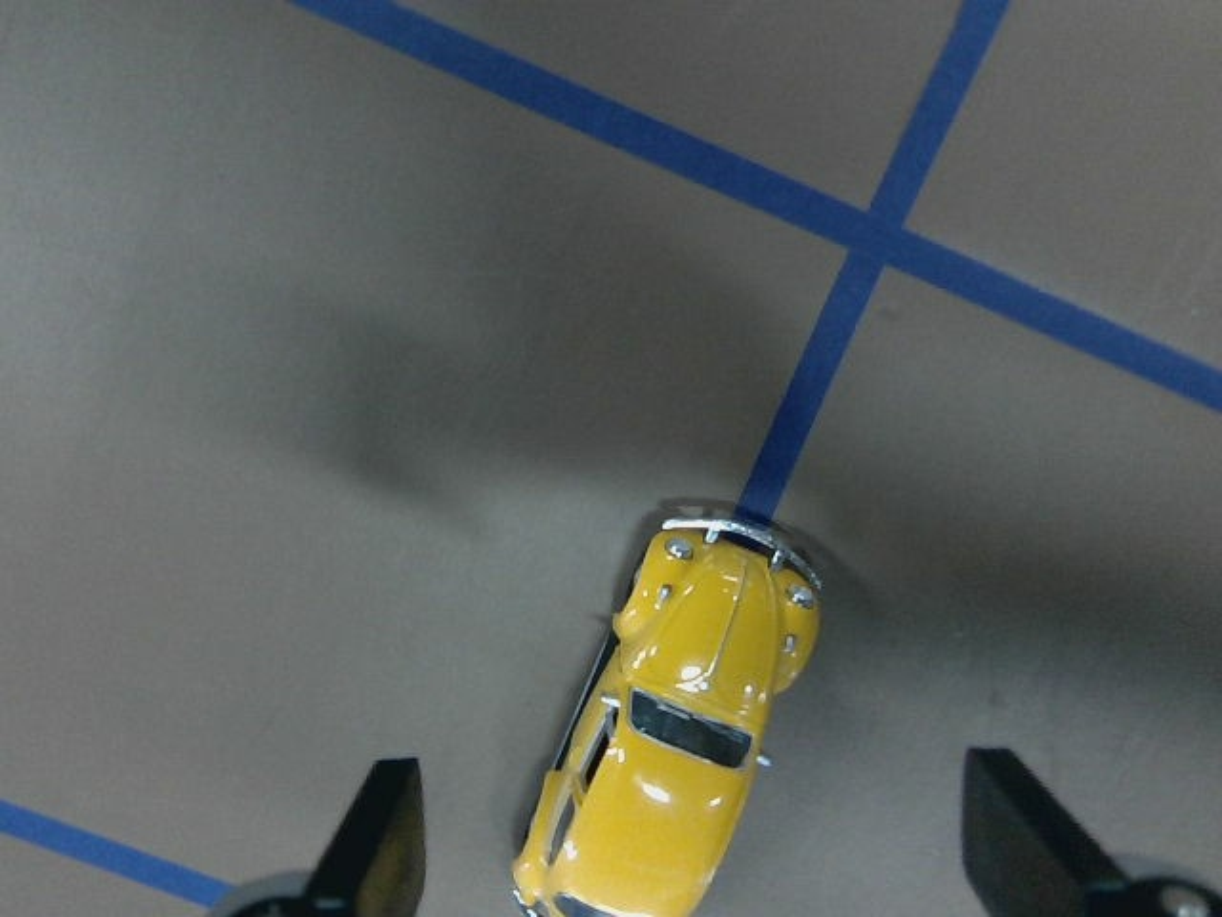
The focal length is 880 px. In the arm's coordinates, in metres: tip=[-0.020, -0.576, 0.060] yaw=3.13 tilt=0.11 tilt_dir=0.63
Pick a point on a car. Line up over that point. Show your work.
Car: pixel (715, 631)
Going straight down, the gripper lands at: (686, 687)
Gap right in the image ≈ 0.006 m
Gap up in the image ≈ 0.011 m
Image right, in the arm's axes = (cos(yaw), sin(yaw)) = (cos(3.13), sin(3.13)) = (-1.000, 0.012)
Image up, in the arm's axes = (-sin(yaw), cos(yaw)) = (-0.012, -1.000)
Move = gap right × image right + gap up × image up = 0.006 × (-1.000, 0.012) + 0.011 × (-0.012, -1.000) = (-0.006, -0.011) m
New position = tip + move = (-0.020, -0.576) + (-0.006, -0.011) = (-0.026, -0.587) m
Length of the move = √((-0.006)² + (-0.011)²) = 0.013 m
Already lined up (within 0.02 m)? 0.013 < 0.02, so yes
